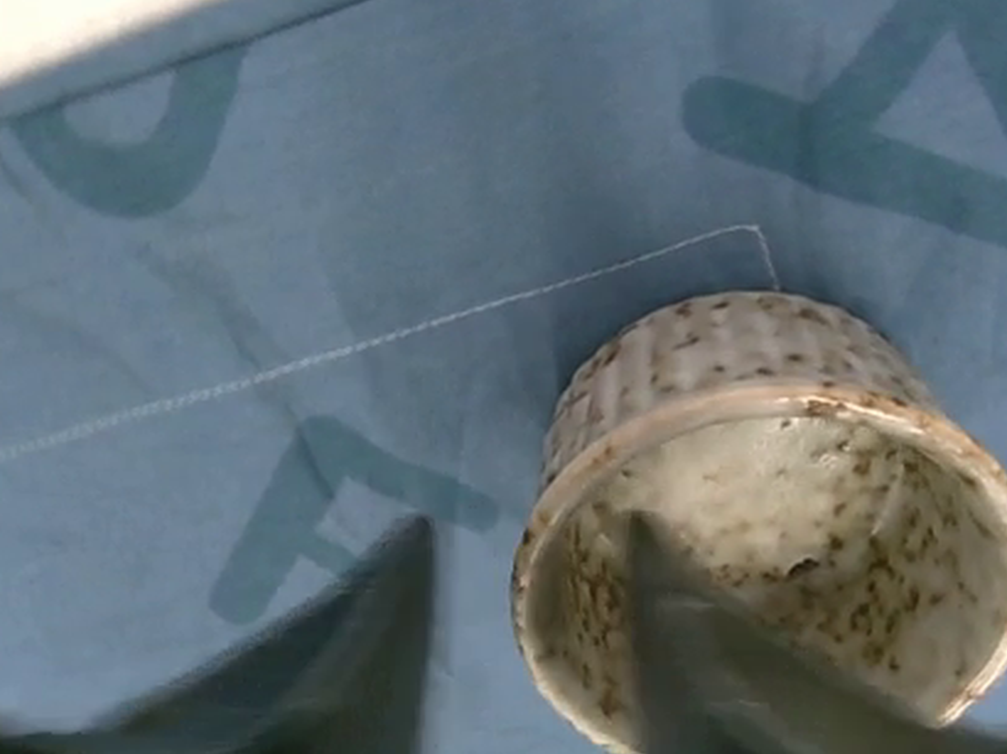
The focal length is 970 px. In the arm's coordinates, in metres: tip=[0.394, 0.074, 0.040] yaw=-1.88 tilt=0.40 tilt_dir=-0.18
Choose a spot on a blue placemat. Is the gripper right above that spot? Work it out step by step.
Blue placemat: pixel (124, 352)
Spot straight below the gripper: (528, 529)
Error right in the image ~ -0.069 m
Error up in the image ~ 0.019 m
Image right, in the arm's axes = (cos(yaw), sin(yaw)) = (cos(-1.88), sin(-1.88)) = (-0.304, -0.953)
Image up, in the arm's axes = (-sin(yaw), cos(yaw)) = (0.953, -0.304)
Move = error right * image right + error up * image up = -0.069 * (-0.304, -0.953) + 0.019 * (0.953, -0.304) = (0.039, 0.060) m
Target = tip + move = (0.394, 0.074) + (0.039, 0.060) = (0.433, 0.134) m
Length of the move = sqrt(0.039**2 + 0.060**2) = 0.072 m
Lined up (within 0.02 m)? 0.072 >= 0.02, so no
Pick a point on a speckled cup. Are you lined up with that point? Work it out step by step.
Speckled cup: pixel (887, 482)
Spot straight below the gripper: (528, 529)
Error right in the image ~ 0.059 m
Error up in the image ~ 0.001 m
Image right, in the arm's axes = (cos(yaw), sin(yaw)) = (cos(-1.88), sin(-1.88)) = (-0.304, -0.953)
Image up, in the arm's axes = (-sin(yaw), cos(yaw)) = (0.953, -0.304)
Move = error right * image right + error up * image up = 0.059 * (-0.304, -0.953) + 0.001 * (0.953, -0.304) = (-0.017, -0.057) m
Target = tip + move = (0.394, 0.074) + (-0.017, -0.057) = (0.377, 0.017) m
Length of the move = sqrt((-0.017)**2 + (-0.057)**2) = 0.059 m
Lined up (within 0.02 m)? 0.059 >= 0.02, so no
